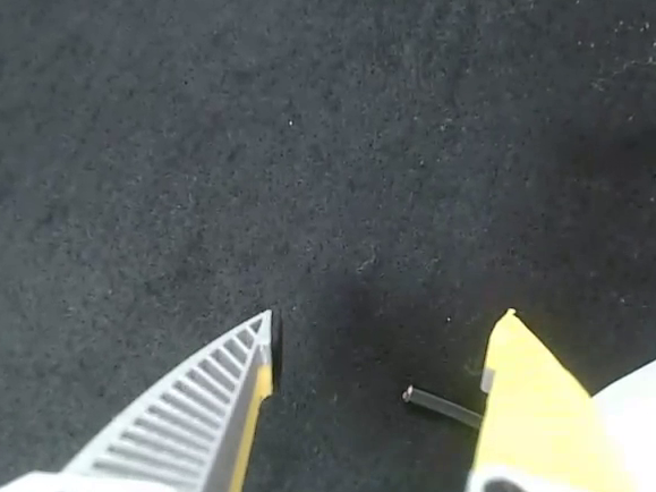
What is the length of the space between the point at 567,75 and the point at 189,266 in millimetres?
126

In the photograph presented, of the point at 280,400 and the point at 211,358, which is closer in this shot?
the point at 211,358

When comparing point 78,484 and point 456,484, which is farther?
point 456,484

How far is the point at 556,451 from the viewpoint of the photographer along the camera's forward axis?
79mm

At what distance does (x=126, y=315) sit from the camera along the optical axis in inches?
5.96

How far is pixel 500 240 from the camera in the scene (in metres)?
0.156

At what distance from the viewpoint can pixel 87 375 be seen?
0.495 feet

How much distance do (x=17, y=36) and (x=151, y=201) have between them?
0.208 feet

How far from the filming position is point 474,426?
0.155 m

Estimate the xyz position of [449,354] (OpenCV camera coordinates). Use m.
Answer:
(0.036, 0.032, 0.155)

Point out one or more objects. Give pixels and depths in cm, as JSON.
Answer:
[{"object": "thin dark pin", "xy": [442, 404], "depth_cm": 15.5}]

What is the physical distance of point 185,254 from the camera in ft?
0.499

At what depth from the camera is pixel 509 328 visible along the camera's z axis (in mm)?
111

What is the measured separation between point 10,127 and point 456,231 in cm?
13.6

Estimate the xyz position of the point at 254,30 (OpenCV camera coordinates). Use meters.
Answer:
(-0.022, -0.064, 0.153)

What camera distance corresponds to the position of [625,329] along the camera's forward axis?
158 millimetres

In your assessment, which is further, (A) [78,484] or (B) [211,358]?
(B) [211,358]
